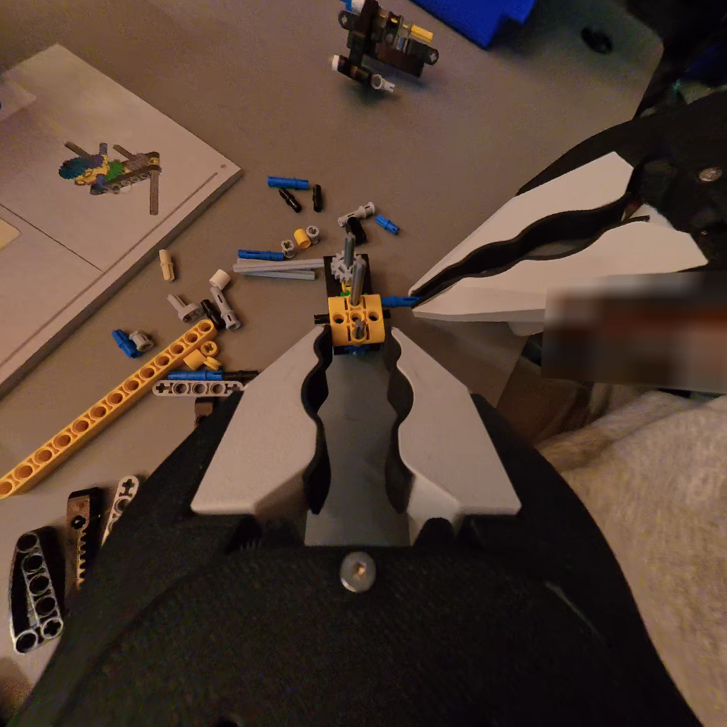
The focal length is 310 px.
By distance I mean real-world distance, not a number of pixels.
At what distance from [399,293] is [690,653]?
0.608 feet

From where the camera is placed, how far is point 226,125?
0.622ft

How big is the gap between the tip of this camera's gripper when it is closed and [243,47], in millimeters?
224

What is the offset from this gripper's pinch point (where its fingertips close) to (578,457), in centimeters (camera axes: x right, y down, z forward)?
(11.1, 6.3, 0.5)

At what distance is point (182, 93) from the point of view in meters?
0.189

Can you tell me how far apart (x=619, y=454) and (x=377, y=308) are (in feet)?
0.454

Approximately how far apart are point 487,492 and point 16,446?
185 millimetres

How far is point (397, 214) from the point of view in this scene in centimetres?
19.8

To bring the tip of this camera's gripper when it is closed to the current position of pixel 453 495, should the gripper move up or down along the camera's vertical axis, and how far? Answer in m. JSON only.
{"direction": "down", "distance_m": 0.043}

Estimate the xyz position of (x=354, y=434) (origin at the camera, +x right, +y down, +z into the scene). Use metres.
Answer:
(-0.005, 0.037, 0.157)

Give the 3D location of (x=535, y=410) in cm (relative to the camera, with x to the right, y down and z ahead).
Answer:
(12.6, 3.4, 22.4)

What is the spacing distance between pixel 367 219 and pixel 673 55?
1724 millimetres

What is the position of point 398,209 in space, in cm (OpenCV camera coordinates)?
(2.3, -10.0, 19.8)

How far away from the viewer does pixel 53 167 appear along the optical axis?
159mm

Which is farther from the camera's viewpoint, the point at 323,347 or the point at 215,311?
the point at 215,311

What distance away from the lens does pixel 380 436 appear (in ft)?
0.523

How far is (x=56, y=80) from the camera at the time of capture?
0.171 meters

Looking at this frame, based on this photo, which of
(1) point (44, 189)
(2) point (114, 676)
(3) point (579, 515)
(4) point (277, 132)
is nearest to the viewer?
(2) point (114, 676)

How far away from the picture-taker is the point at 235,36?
0.209 meters

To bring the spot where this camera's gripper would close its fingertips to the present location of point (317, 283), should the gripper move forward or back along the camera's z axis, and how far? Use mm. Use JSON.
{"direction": "forward", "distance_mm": 22}

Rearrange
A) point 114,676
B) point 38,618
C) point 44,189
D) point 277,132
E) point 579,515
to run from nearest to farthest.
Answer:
1. point 114,676
2. point 579,515
3. point 38,618
4. point 44,189
5. point 277,132

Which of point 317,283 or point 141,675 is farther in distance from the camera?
point 317,283

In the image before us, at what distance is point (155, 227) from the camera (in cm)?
16.1

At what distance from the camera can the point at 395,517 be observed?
150 mm

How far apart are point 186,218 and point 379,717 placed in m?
0.203

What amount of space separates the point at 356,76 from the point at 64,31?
17.7 centimetres

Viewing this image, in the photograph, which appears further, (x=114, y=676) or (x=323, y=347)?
(x=323, y=347)
